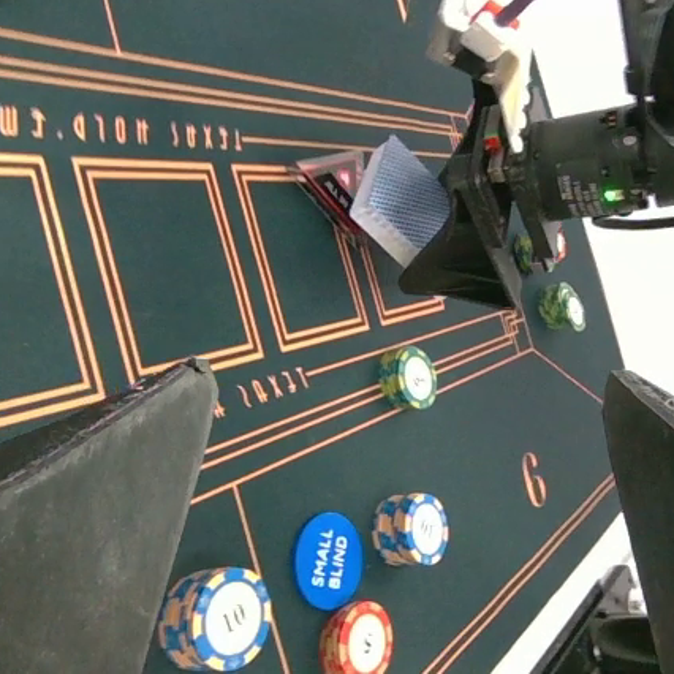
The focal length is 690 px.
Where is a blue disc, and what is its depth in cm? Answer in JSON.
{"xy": [326, 556], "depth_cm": 36.0}
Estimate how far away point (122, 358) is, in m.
0.300
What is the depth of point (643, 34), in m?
0.313
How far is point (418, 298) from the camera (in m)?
0.493
